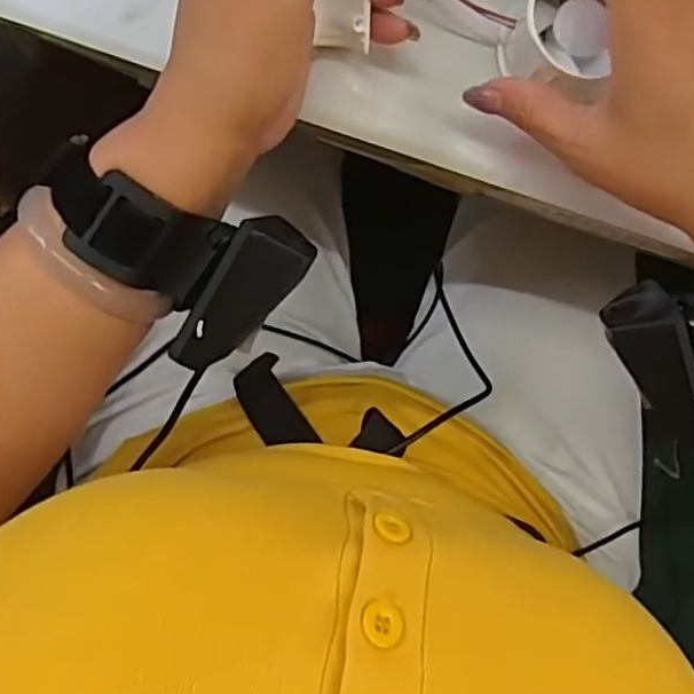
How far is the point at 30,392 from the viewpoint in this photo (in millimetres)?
293

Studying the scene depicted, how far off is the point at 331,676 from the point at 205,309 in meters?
0.153

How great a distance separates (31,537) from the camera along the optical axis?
0.229 metres

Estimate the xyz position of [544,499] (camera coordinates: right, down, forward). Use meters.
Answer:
(0.117, 0.086, 0.404)

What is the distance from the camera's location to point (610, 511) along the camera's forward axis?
456 millimetres

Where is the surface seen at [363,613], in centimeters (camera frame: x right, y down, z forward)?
(0.7, 7.4, 20.7)

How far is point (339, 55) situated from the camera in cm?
31.3

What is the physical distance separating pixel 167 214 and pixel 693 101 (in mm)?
194

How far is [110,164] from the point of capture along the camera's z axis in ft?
0.889

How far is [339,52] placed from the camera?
31.2 centimetres

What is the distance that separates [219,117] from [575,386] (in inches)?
11.71

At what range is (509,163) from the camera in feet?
1.045

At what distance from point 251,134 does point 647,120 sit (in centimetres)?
14.6

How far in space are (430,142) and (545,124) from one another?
0.213 feet

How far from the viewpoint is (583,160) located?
0.836ft

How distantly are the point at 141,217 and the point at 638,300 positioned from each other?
0.196 meters

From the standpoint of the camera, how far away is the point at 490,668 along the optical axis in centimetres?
20.5

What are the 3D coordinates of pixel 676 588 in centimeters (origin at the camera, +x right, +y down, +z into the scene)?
(21.8, 15.5, 45.1)
